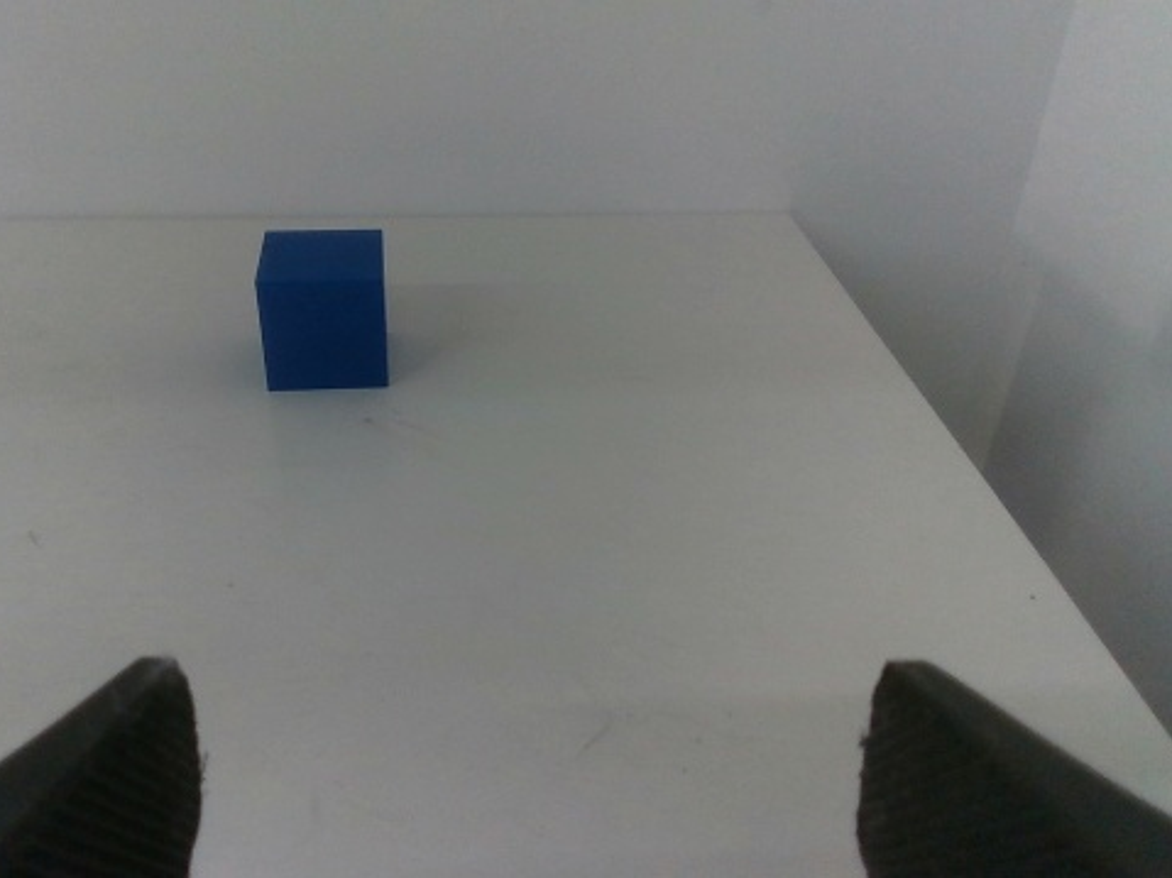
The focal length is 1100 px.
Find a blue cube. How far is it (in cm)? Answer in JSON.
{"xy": [321, 265], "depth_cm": 45.3}
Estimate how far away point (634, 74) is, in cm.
61.5
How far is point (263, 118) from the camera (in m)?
0.62
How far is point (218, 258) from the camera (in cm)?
59.4
